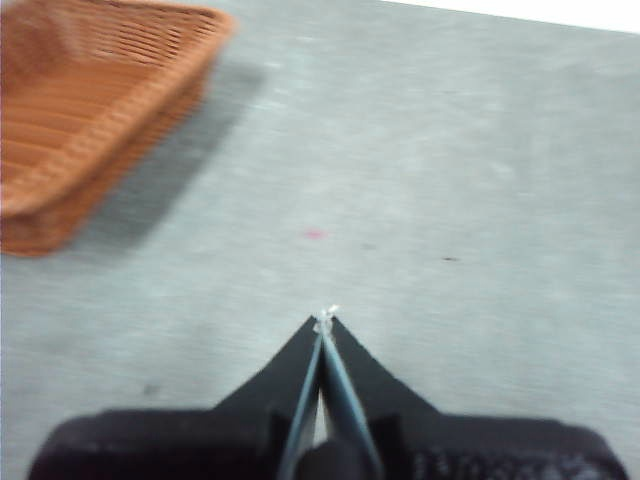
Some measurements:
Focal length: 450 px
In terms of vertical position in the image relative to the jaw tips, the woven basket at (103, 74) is further up.
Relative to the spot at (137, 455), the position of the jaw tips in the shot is higher.
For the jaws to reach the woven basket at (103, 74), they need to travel 20.2 cm left, 6.3 cm up and 32.1 cm forward.
